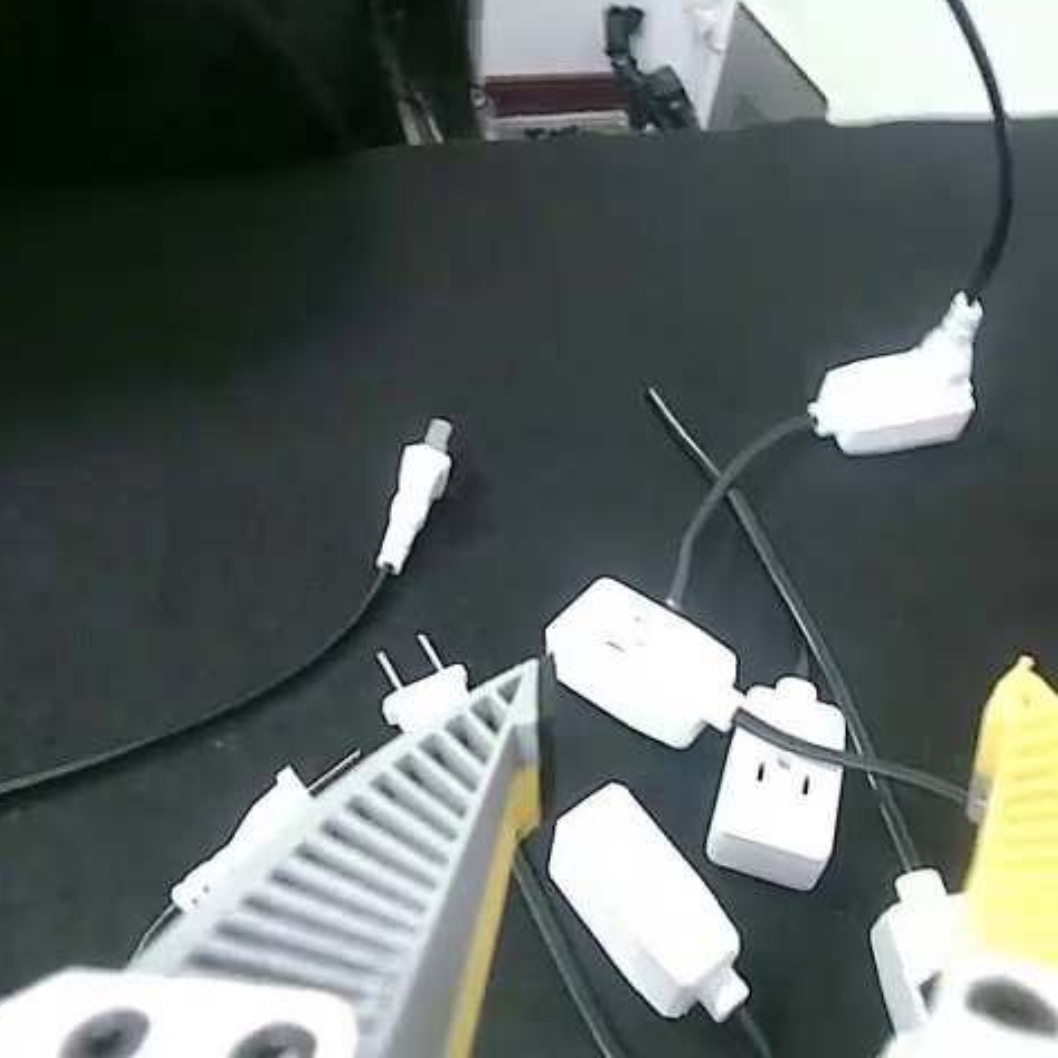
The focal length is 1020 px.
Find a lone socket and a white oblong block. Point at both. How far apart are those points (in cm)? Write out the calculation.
Lone socket: pixel (898, 401), depth ~ 35.2 cm
White oblong block: pixel (649, 898), depth ~ 23.4 cm
Difference in the image plane ~ 15.6 cm
Depth difference = 35.2 - 23.4 = 11.8 cm
Straight-line distance = sqrt(difference in the image plane**2 + depth difference**2) = sqrt(15.6**2 + 11.8**2) = 19.6 cm
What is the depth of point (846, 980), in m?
0.250
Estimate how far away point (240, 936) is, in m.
0.078
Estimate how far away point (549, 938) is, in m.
0.249
